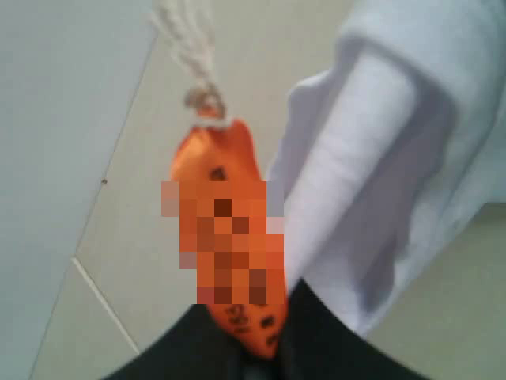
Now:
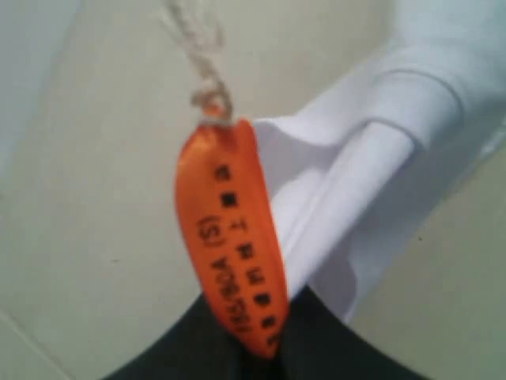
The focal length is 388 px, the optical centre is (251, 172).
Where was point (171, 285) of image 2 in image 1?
hidden
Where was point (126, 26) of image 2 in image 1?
out of view
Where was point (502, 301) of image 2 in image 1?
out of view
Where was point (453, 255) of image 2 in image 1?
out of view
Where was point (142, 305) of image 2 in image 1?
hidden
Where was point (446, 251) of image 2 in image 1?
out of view
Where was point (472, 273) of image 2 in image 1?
out of view
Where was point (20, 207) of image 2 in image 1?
[117, 193]
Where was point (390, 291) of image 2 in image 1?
out of view
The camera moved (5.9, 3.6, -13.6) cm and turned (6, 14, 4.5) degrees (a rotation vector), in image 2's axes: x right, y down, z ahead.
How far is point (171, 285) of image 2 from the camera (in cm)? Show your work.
Same point in image 1: hidden, so can't triangulate
Depth ≈ 44.0 cm
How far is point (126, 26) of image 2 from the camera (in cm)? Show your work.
Same point in image 1: out of view, so can't triangulate
Depth ≈ 45.2 cm
